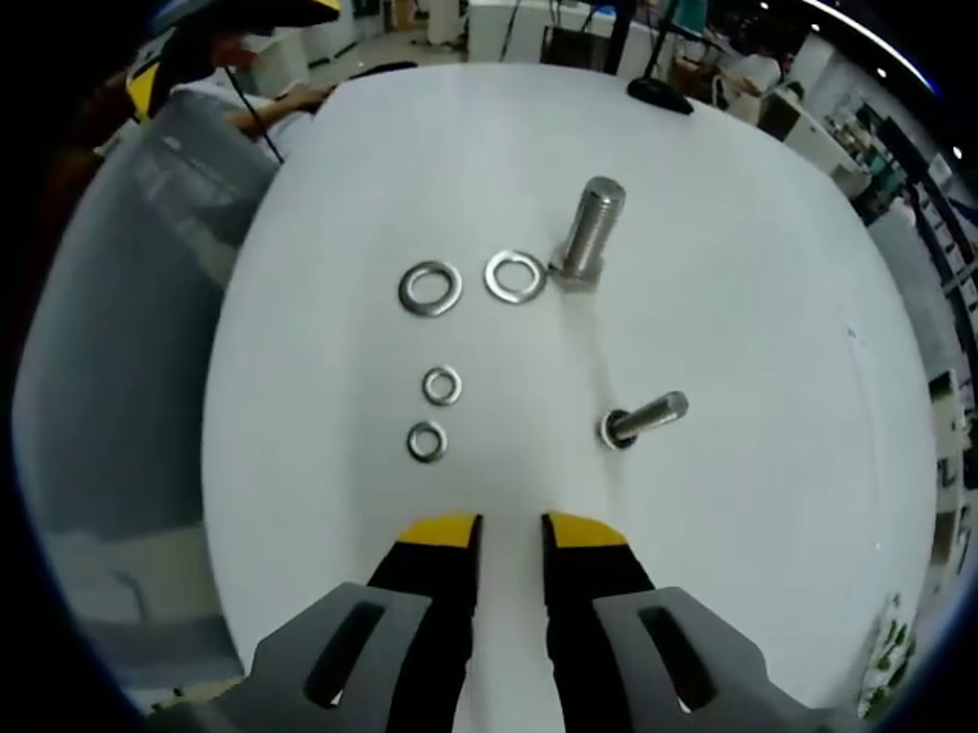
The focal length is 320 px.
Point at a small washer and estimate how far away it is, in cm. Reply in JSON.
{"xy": [433, 428], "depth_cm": 14.6}
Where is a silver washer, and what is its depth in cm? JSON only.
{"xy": [439, 306], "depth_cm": 16.7}
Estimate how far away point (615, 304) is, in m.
0.17
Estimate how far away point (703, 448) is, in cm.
14.9
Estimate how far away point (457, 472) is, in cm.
14.1
